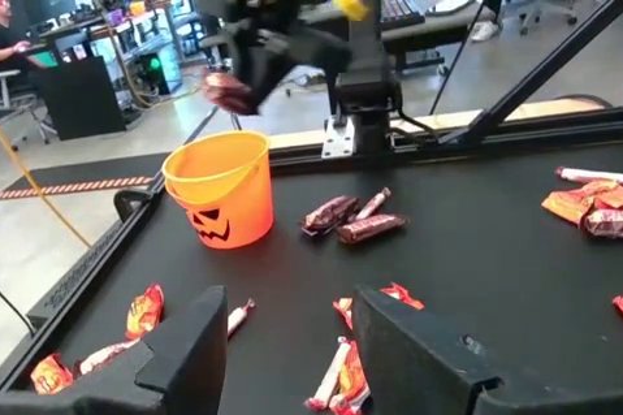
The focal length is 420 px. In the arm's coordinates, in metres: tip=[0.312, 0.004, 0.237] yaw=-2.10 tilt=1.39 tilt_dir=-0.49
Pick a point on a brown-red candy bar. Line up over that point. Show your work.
Brown-red candy bar: at (357, 232)
Where the gripper would land: below the image
Error right in the image ≈ 0.076 m
Error up in the image ≈ 0.358 m
Image right, in the arm's axes = (cos(yaw), sin(yaw)) = (cos(-2.10), sin(-2.10)) = (-0.505, -0.863)
Image up, in the arm's axes = (-sin(yaw), cos(yaw)) = (0.863, -0.505)
Move = error right × image right + error up × image up = 0.076 × (-0.505, -0.863) + 0.358 × (0.863, -0.505) = (0.271, -0.246) m
Target = tip + move = (0.312, 0.004) + (0.271, -0.246) = (0.583, -0.242) m
Length of the move = √(0.271² + (-0.246)²) = 0.366 m
Lined up before the move (within 0.02 m)? 0.366 ≥ 0.02, so no
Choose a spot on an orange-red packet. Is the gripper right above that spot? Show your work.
Orange-red packet: at (53, 377)
Where the gripper would land: below the image
Error right in the image ≈ -0.261 m
Error up in the image ≈ 0.207 m
Image right, in the arm's axes = (cos(yaw), sin(yaw)) = (cos(-2.10), sin(-2.10)) = (-0.505, -0.863)
Image up, in the arm's axes = (-sin(yaw), cos(yaw)) = (0.863, -0.505)
Move = error right × image right + error up × image up = -0.261 × (-0.505, -0.863) + 0.207 × (0.863, -0.505) = (0.310, 0.121) m
Target = tip + move = (0.312, 0.004) + (0.310, 0.121) = (0.622, 0.125) m
Length of the move = √(0.310² + 0.121²) = 0.333 m
Lined up (within 0.02 m)? 0.333 ≥ 0.02, so no
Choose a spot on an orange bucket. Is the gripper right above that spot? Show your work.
Orange bucket: at (217, 180)
Where the gripper would land: below the image
Error right in the image ≈ -0.076 m
Error up in the image ≈ 0.382 m
Image right, in the arm's axes = (cos(yaw), sin(yaw)) = (cos(-2.10), sin(-2.10)) = (-0.505, -0.863)
Image up, in the arm's axes = (-sin(yaw), cos(yaw)) = (0.863, -0.505)
Move = error right × image right + error up × image up = -0.076 × (-0.505, -0.863) + 0.382 × (0.863, -0.505) = (0.368, -0.127) m
Target = tip + move = (0.312, 0.004) + (0.368, -0.127) = (0.680, -0.123) m
Length of the move = √(0.368² + (-0.127)²) = 0.389 m
Lined up (within 0.02 m)? 0.389 ≥ 0.02, so no
